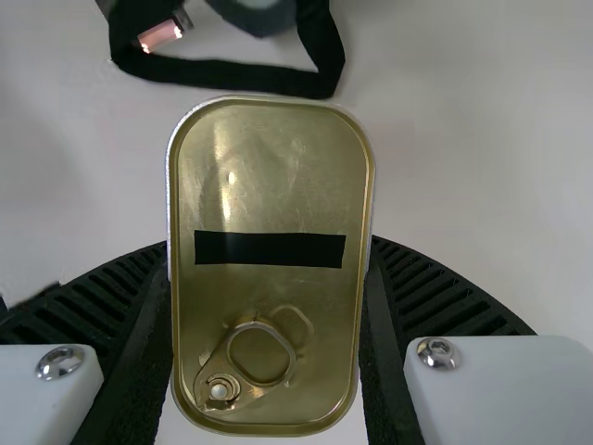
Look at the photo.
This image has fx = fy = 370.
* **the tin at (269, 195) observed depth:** 9.6 centimetres
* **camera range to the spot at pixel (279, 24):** 28.3 centimetres
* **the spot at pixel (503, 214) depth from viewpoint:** 27.4 centimetres
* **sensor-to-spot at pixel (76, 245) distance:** 26.1 centimetres
